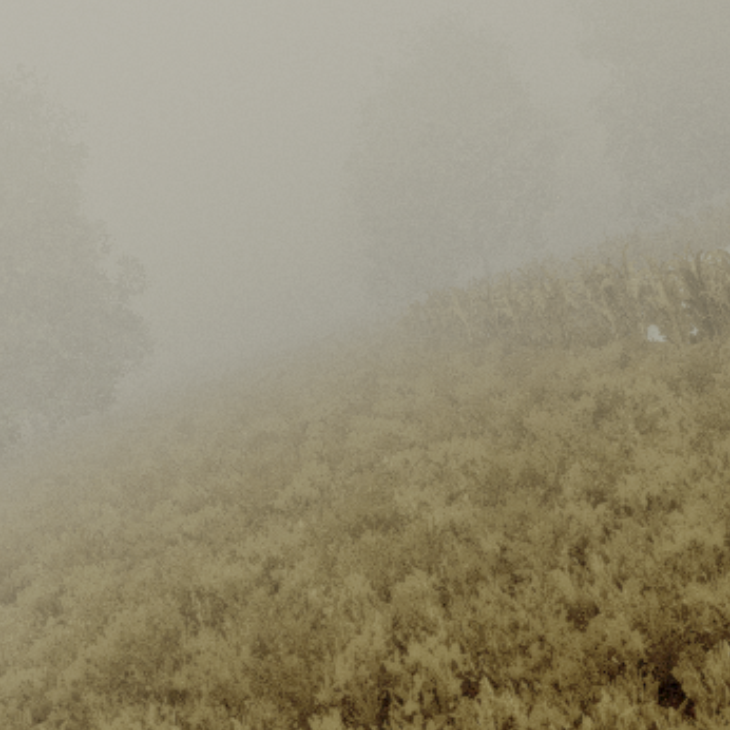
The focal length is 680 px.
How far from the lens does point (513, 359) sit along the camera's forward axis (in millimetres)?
13847

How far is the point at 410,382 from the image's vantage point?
1583cm

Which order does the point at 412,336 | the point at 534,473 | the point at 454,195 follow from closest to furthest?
the point at 534,473
the point at 412,336
the point at 454,195

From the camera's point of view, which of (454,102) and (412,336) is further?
(454,102)

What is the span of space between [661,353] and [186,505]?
8044mm

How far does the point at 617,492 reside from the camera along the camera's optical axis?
251 inches

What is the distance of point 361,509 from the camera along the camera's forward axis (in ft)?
25.0

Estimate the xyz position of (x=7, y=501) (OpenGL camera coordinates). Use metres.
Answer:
(-8.37, -3.07, -15.98)

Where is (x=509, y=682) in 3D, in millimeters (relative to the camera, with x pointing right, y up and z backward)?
(831, -1813, -4267)

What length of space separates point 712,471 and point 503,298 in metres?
11.0

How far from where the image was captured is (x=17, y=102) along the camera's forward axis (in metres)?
30.6

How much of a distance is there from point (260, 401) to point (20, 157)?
1988 cm

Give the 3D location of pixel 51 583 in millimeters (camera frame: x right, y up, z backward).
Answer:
(-4069, -2755, -9023)

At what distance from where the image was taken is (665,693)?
4482 mm

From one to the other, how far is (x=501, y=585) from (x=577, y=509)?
102cm

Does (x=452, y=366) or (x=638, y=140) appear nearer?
(x=452, y=366)

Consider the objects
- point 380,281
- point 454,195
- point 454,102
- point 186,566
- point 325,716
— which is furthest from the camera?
point 380,281

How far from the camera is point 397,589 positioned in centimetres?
601
